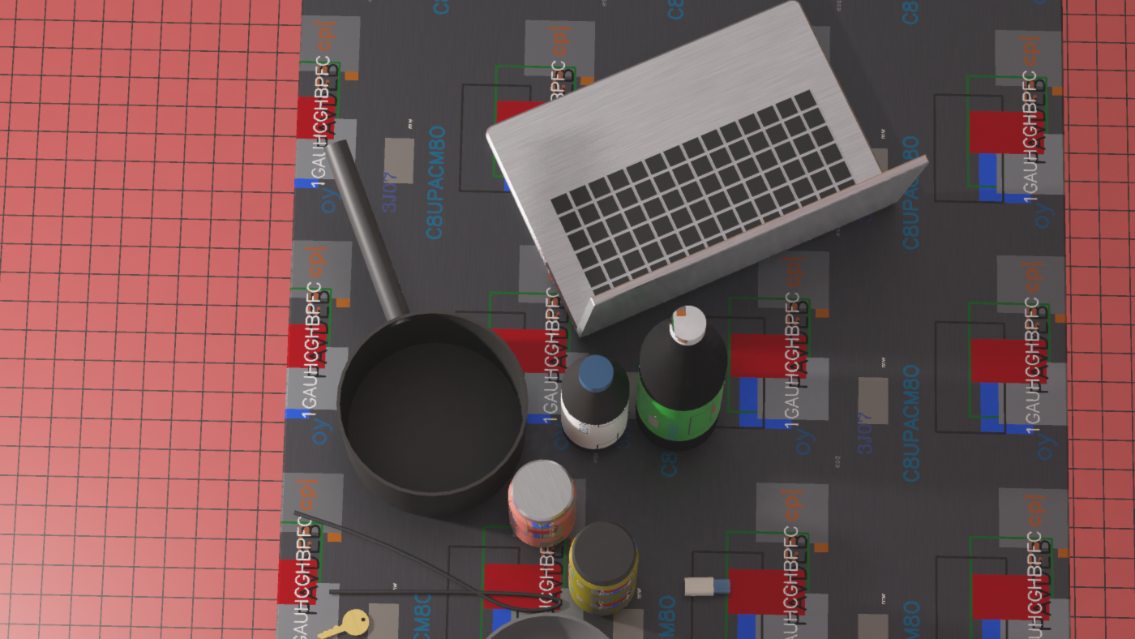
Operator: What's the distance from my viewpoint to the spot at pixel x=957, y=35? A rough figure will do. Say it as you would aloud.
Robot: three hundred seventy-one centimetres
Operator: quick q: the bottle located at x=680, y=381 under 400 centimetres from the cam? Write 1 for yes and 0 for no.
Robot: 1
Operator: The pot located at x=425, y=389 — depth? A rough figure will do. Say it as you would aloud.
Robot: three hundred sixty-two centimetres
